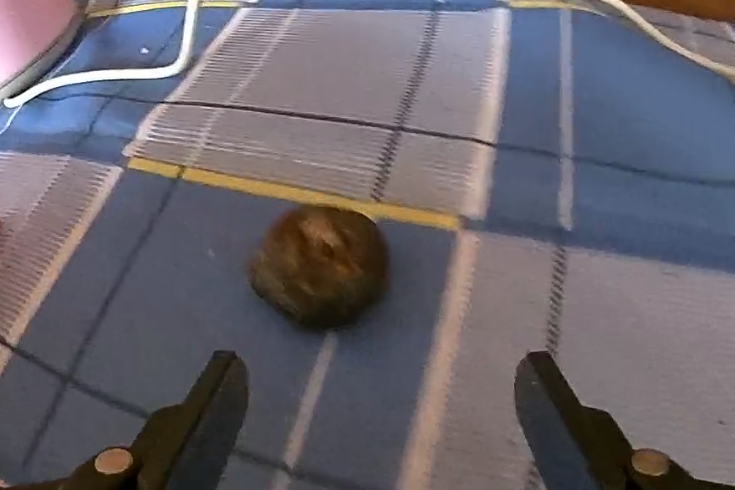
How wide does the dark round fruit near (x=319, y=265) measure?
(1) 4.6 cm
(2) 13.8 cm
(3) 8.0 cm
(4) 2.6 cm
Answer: 1
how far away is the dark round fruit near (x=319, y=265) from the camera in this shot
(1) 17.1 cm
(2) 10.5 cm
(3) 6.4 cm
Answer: 1
